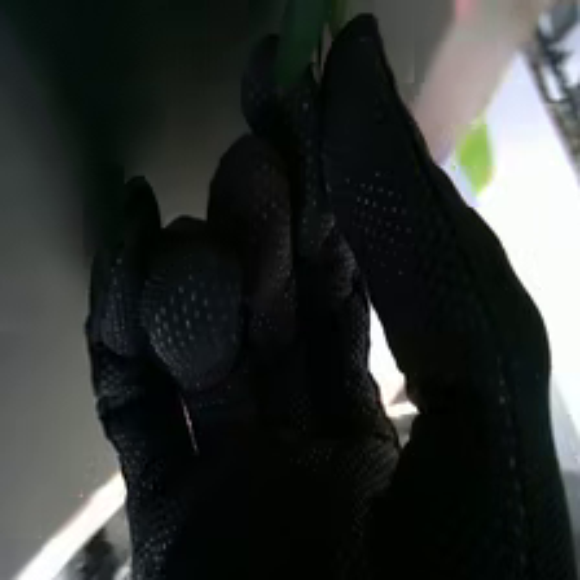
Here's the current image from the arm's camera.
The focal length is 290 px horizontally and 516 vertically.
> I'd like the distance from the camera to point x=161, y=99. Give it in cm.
Maybe 12.0 cm.
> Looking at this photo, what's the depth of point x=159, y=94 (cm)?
Depth: 11.9 cm.
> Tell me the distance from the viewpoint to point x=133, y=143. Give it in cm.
It's about 12.2 cm away.
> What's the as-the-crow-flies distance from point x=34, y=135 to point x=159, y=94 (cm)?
Roughly 4.2 cm.
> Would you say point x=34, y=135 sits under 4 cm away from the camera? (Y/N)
N
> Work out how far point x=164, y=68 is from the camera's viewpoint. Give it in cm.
Somewhere near 11.5 cm.
